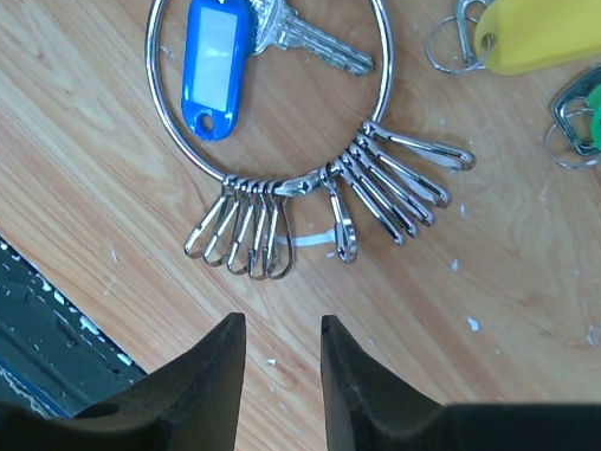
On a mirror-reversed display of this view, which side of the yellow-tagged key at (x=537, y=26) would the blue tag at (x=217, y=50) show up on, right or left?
right
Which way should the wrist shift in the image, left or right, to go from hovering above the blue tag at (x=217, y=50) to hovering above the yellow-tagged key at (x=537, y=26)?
right
